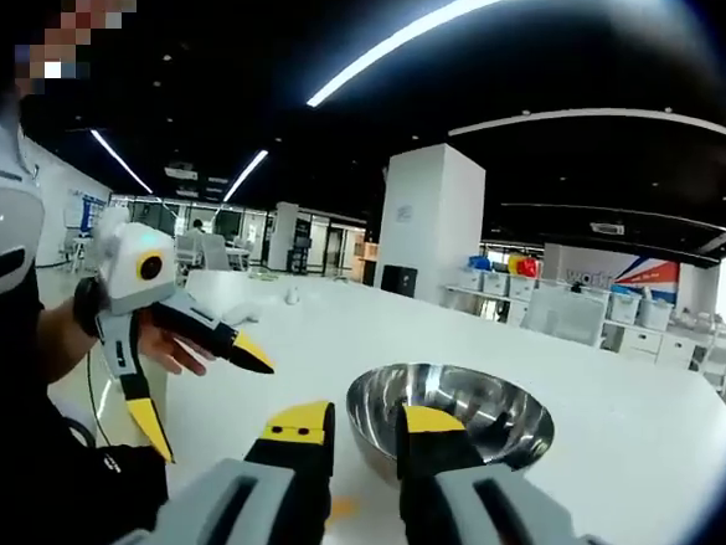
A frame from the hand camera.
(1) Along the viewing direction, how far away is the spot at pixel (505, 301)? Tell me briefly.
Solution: Approximately 2.273 metres.
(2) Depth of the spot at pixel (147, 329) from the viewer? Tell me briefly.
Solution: Around 0.203 metres.
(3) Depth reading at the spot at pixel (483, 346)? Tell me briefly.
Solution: Depth: 0.693 metres.
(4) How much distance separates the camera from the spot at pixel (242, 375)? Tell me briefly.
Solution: About 0.371 metres from the camera.
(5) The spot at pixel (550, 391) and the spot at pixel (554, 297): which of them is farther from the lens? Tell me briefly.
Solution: The spot at pixel (554, 297) is farther.
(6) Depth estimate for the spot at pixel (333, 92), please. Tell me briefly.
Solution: Its depth is about 2.168 metres.
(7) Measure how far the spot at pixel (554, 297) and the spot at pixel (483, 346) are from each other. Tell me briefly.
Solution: About 0.863 metres apart.
